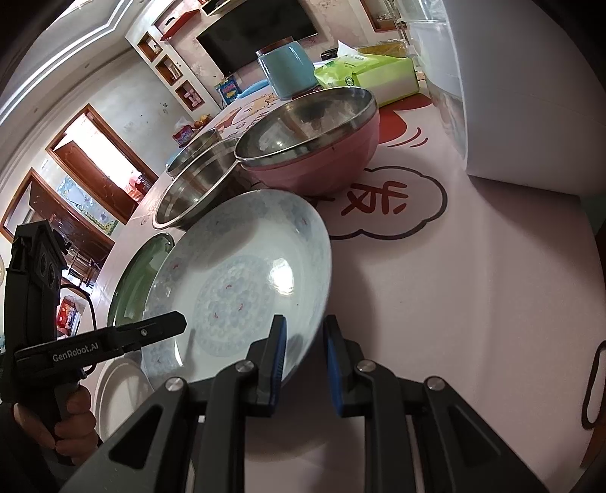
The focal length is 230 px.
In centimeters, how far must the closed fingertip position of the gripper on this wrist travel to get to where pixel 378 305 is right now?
4.4

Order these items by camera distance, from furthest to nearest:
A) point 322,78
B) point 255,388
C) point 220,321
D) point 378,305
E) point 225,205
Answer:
point 322,78 → point 225,205 → point 220,321 → point 378,305 → point 255,388

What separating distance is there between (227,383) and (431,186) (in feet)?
0.599

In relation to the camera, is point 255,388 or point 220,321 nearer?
point 255,388

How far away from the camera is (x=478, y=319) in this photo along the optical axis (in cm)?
9.7

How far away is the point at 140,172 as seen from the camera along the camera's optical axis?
2773 millimetres

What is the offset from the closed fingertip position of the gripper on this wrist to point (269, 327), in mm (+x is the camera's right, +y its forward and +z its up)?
(-24, 19, -7)

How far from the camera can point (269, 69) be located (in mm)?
369

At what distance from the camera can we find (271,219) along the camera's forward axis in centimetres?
19.0

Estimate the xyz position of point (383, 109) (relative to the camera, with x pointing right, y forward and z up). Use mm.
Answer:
(104, 245, 199)

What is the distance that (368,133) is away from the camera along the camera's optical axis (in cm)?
13.7

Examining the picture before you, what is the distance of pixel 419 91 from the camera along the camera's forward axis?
0.793ft

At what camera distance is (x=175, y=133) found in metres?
2.077

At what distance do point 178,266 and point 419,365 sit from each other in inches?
8.53

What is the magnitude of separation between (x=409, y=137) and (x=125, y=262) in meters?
0.527

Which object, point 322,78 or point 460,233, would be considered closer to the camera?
point 460,233

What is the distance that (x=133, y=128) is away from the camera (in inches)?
93.04

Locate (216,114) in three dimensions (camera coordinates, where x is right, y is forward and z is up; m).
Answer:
(-0.999, 2.132, 1.679)

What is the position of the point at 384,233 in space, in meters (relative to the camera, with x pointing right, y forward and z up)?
(0.056, 0.153, 0.019)

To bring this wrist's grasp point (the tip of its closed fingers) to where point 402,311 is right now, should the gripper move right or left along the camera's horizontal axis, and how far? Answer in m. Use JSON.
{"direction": "right", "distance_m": 0.055}

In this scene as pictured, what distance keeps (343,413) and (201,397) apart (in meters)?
0.049

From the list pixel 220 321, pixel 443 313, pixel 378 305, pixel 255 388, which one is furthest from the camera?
pixel 220 321

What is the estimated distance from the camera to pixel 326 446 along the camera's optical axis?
0.097 m

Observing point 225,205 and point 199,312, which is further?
point 225,205

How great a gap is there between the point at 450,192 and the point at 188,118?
128.26 inches

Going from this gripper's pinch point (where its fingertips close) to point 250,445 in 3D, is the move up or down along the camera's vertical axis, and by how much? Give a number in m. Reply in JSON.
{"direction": "down", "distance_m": 0.082}

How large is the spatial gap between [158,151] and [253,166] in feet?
12.874
